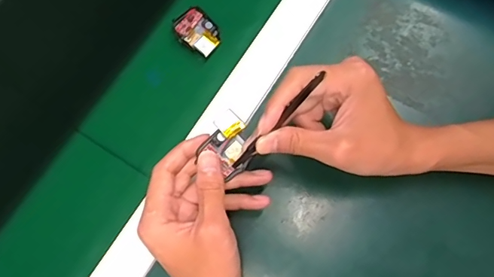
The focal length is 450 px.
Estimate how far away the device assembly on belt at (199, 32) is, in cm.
45.8
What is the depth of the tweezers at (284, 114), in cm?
34.7
